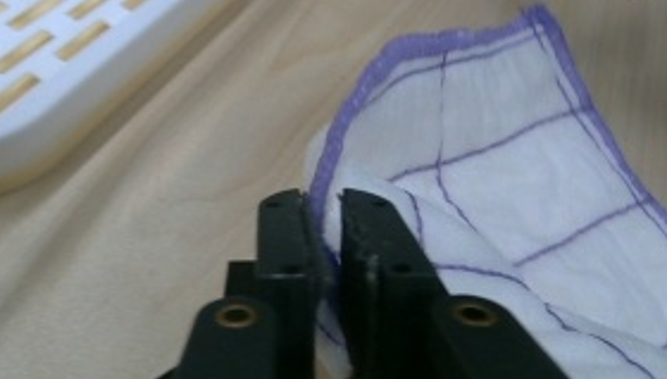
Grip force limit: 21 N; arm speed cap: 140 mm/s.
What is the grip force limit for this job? 21 N
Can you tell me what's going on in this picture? A gripper is at the edge of a white cloth with purple stitching lying on a pale wood-grain surface, with part of a white slotted object in the upper left corner.
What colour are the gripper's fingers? The gripper's fingers are black.
The spot located at <15, 53> is how far from the surface at <232, 220> (m)? Reply in plain English. It's about 0.080 metres.
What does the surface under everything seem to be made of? It seems to be made of light wood or a wood-look material.
